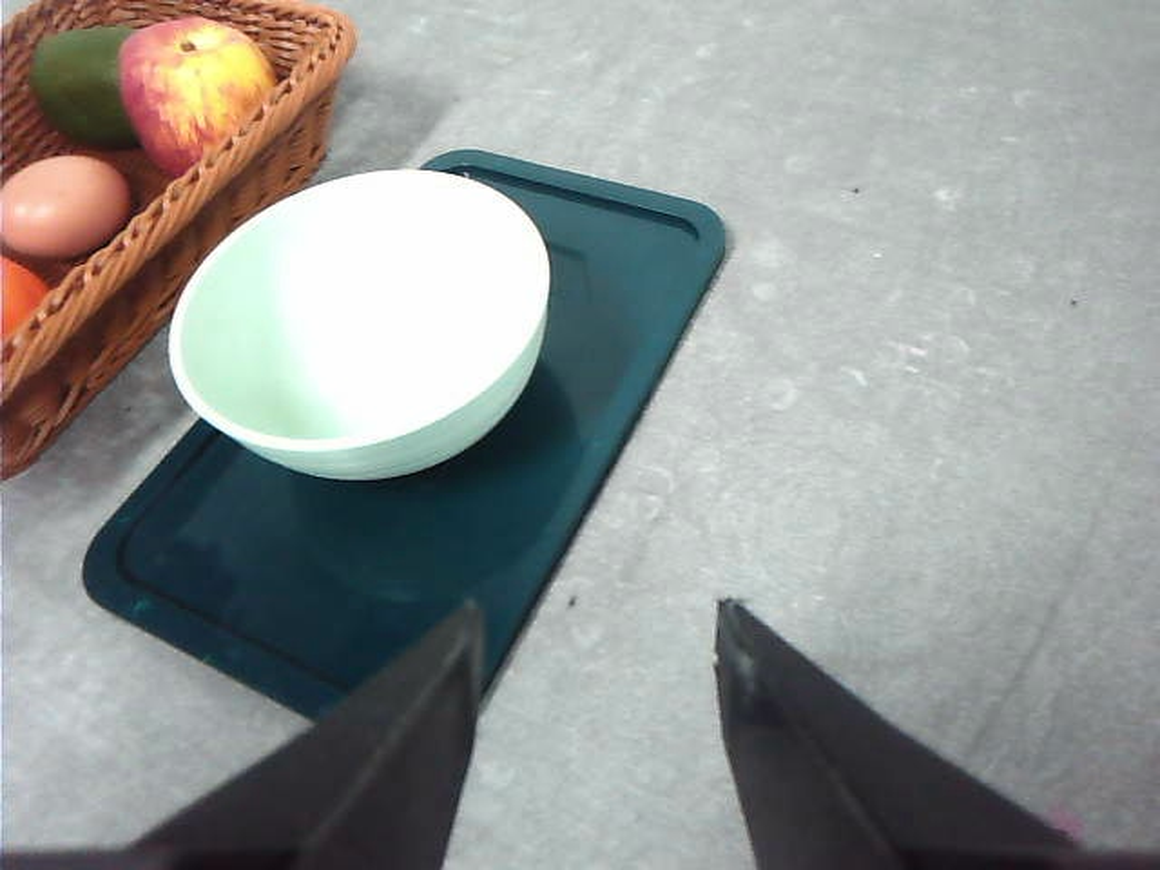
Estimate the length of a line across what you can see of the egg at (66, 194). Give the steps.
Actual size ≈ 4.6 cm
Opposite edges: (66, 156), (66, 258)
Apparent size = 258 - 156 = 102 px
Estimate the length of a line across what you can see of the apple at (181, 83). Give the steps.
Actual size ≈ 6.3 cm
Opposite edges: (133, 122), (243, 34)
Apparent size = √((243 - 133)² + (122 - 34)²) = 141 px
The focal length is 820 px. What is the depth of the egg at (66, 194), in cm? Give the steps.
Distance = focal length × actual size / apparent size = 820 × 4.6 / 102 = 37.0 cm
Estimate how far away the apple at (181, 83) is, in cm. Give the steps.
Distance = focal length × actual size / apparent size = 820 × 6.3 / 141 = 36.6 cm
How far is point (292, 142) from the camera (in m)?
0.394
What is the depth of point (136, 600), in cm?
29.2
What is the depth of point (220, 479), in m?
0.323
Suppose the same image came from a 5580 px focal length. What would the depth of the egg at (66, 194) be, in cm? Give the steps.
Distance = focal length × actual size / apparent size = 5580 × 4.6 / 102 = 251.6 cm
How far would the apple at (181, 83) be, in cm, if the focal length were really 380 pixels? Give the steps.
Distance = focal length × actual size / apparent size = 380 × 6.3 / 141 = 17.0 cm
